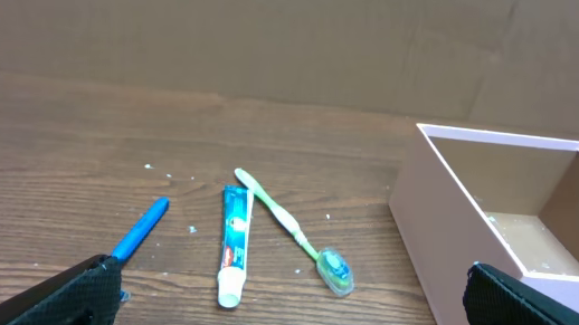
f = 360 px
**Question:** I need the distance from the fingertips to the toothbrush at (332, 266). [metres]
**Answer:** ~0.215 metres

